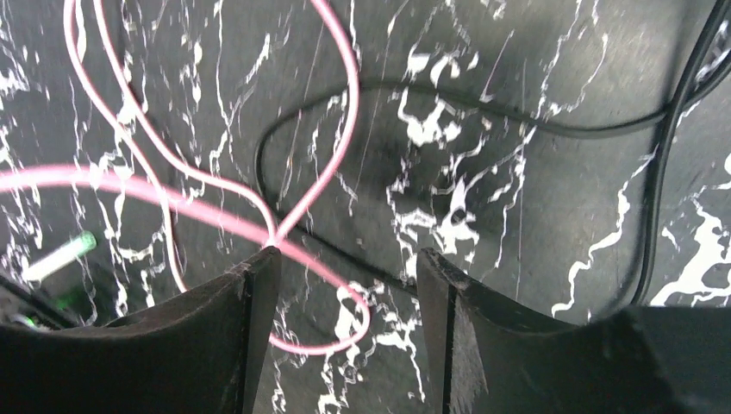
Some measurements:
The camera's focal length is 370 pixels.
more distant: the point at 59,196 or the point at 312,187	the point at 59,196
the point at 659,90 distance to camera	0.137 meters
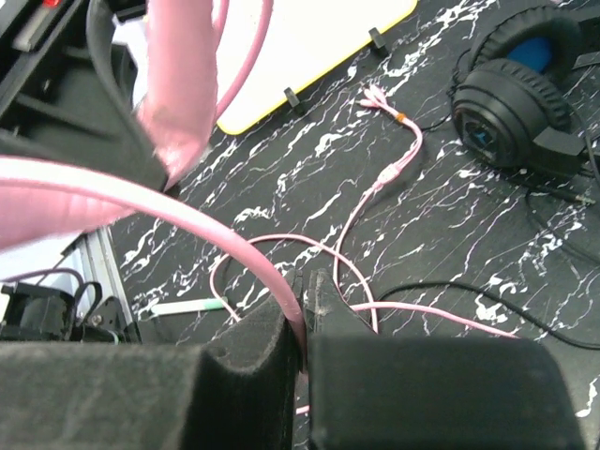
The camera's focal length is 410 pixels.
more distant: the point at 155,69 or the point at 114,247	the point at 114,247
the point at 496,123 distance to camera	0.330 meters
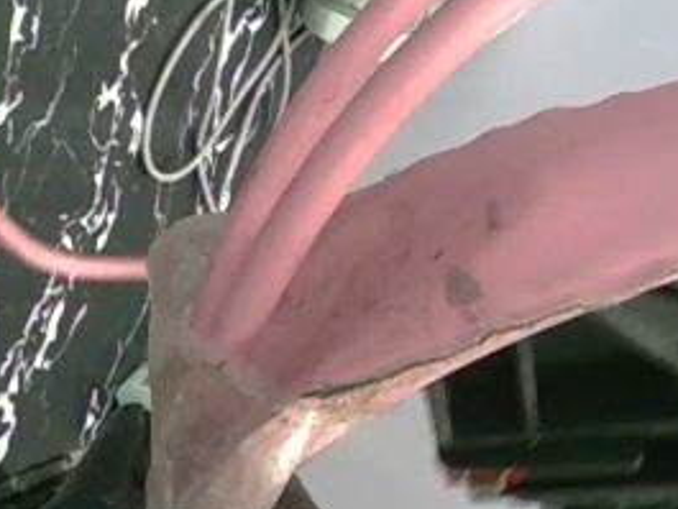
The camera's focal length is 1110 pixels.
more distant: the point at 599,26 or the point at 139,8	the point at 599,26
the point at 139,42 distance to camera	0.551 meters
